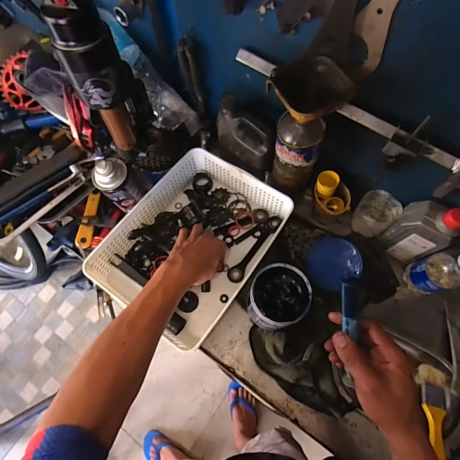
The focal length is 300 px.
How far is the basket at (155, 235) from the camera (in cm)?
57.6
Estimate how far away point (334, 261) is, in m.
0.570
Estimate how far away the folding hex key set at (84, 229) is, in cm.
62.9
